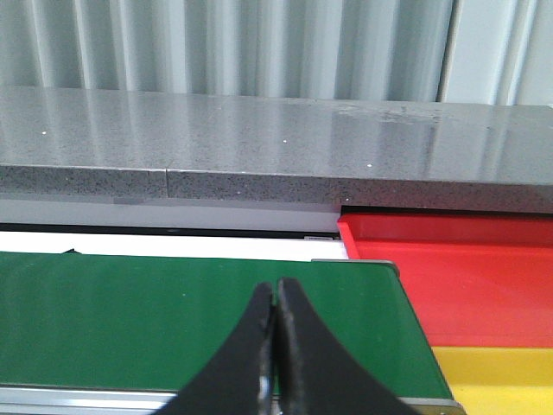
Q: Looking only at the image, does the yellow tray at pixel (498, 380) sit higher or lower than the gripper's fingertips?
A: lower
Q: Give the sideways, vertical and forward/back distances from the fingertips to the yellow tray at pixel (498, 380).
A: 174 millimetres right, 185 millimetres down and 172 millimetres forward
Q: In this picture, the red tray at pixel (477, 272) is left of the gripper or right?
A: right
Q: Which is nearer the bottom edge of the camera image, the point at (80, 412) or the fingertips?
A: the point at (80, 412)
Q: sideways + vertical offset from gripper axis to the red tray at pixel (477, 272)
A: 231 millimetres right and 185 millimetres down
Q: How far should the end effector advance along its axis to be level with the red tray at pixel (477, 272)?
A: roughly 339 millimetres
